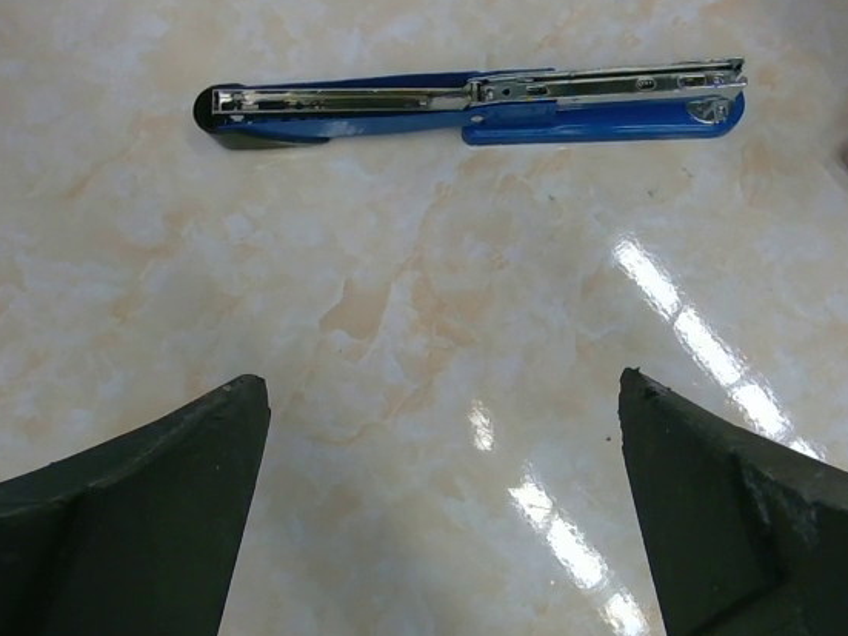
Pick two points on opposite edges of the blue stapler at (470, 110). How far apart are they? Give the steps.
Actual span: about 3.6 cm
Edge pixels: (468, 73), (472, 144)
Apparent span = sqrt((472 - 468)^2 + (144 - 73)^2) = 71 px
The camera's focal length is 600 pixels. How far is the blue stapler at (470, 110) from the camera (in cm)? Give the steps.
Distance from the camera = focal length * actual span / apparent span = 600 * 3.6 / 71 = 30.4 cm
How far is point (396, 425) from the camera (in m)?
0.305
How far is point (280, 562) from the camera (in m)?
0.296
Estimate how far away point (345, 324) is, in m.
0.313
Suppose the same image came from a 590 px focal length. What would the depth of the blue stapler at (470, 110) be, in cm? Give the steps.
Distance from the camera = focal length * actual span / apparent span = 590 * 3.6 / 71 = 29.9 cm
